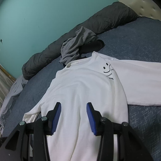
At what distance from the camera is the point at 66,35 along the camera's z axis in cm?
77.4

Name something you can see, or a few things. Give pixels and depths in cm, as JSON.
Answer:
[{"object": "white sweatshirt", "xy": [86, 94], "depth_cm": 23.2}, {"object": "dark rolled duvet", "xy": [98, 26], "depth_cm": 62.2}, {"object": "grey garment", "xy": [77, 47], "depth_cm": 53.1}]

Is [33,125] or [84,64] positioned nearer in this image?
[33,125]

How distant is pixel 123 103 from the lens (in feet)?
0.481

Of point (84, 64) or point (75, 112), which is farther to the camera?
point (84, 64)

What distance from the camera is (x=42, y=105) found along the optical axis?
0.967 feet

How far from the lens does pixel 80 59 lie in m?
0.461

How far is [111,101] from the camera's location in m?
0.163

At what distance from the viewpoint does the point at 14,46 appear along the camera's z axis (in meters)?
0.954

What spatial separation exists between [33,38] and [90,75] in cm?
124.3

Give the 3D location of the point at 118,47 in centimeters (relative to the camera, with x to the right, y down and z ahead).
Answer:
(20.6, -17.9, 33.9)

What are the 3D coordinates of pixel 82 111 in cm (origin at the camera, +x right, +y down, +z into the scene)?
(0.6, 8.6, 19.5)

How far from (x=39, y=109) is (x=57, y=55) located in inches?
26.83

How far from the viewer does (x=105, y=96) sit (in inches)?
7.29

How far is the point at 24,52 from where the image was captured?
1078mm

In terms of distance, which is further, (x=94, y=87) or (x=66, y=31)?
(x=66, y=31)

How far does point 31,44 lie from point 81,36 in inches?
38.70

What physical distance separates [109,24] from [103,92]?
767 mm
